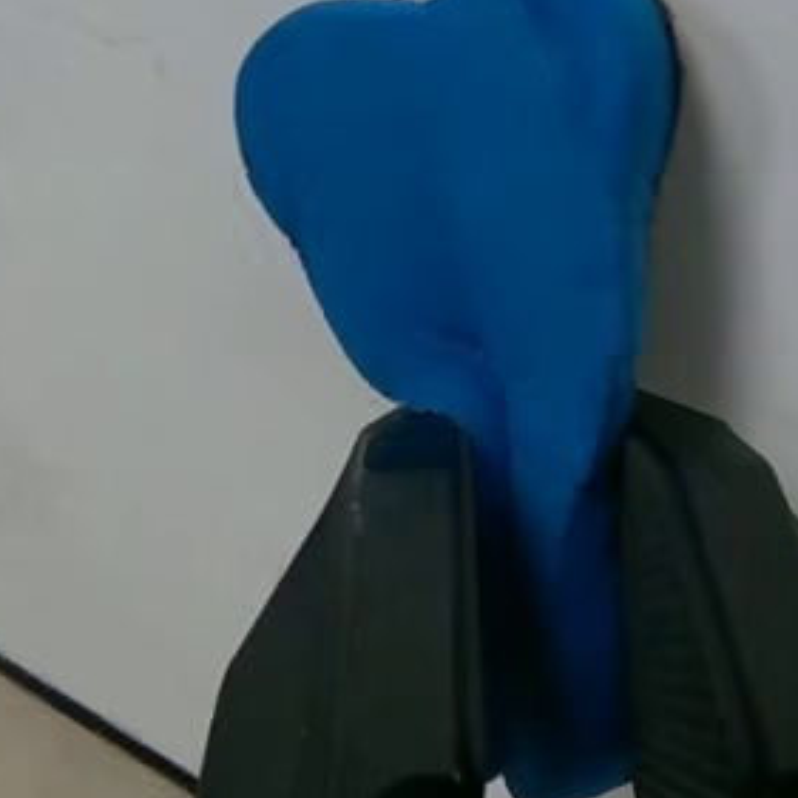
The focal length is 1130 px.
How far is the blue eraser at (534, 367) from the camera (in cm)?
9.0
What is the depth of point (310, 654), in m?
0.068
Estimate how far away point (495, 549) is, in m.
0.088
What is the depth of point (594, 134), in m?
0.085
